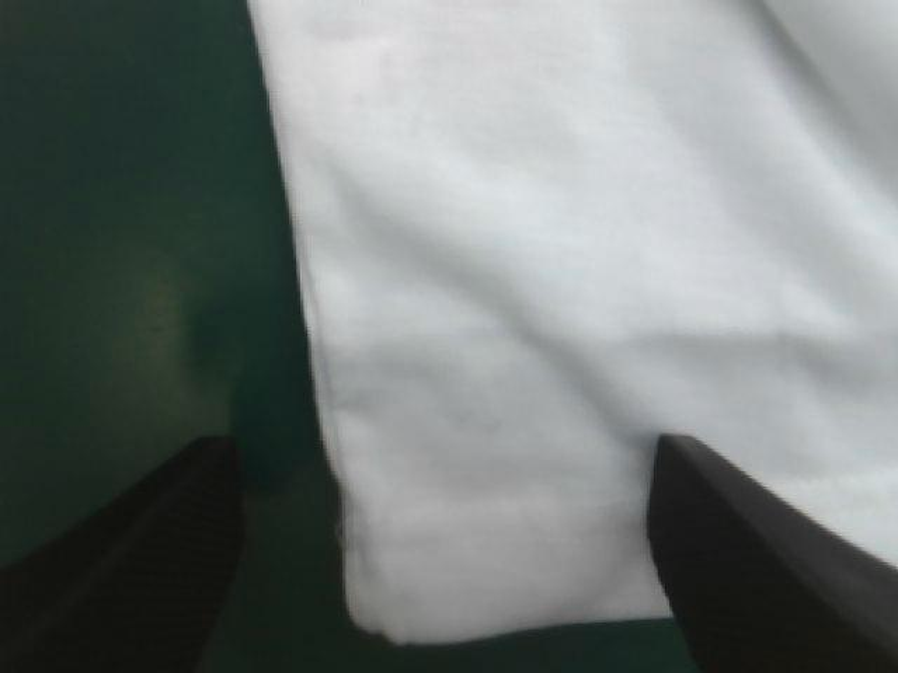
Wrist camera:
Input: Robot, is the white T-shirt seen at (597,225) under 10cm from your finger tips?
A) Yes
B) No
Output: A
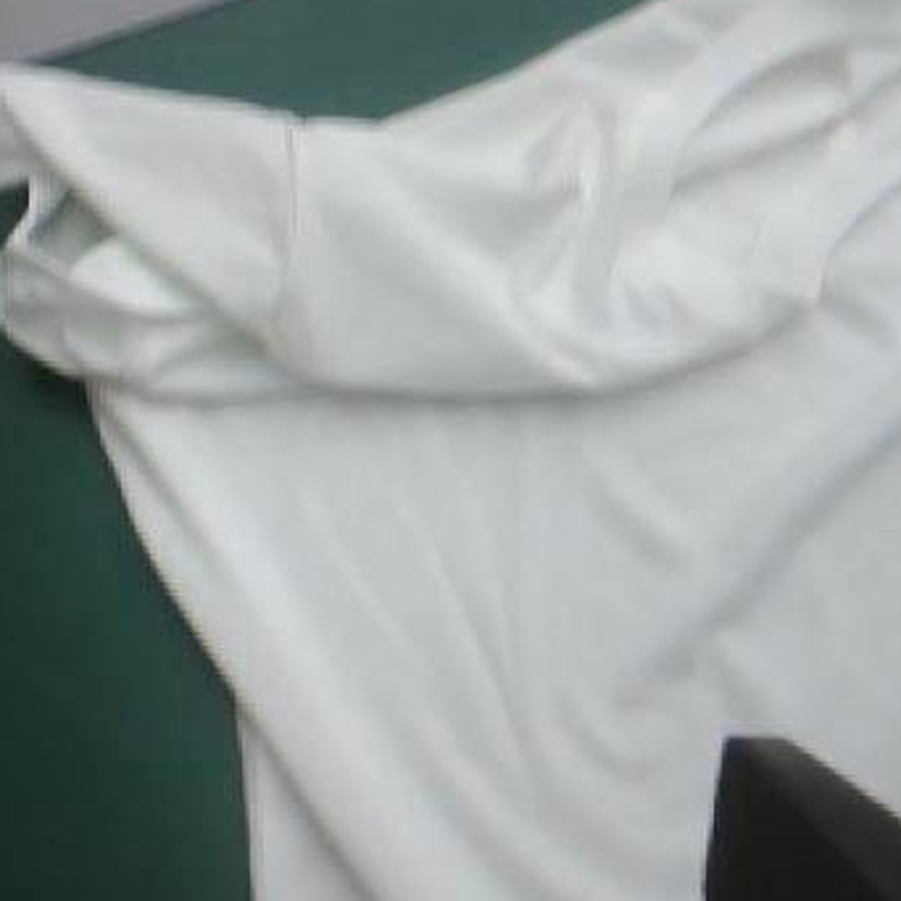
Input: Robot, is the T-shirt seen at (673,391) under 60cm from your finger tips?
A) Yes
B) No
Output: A
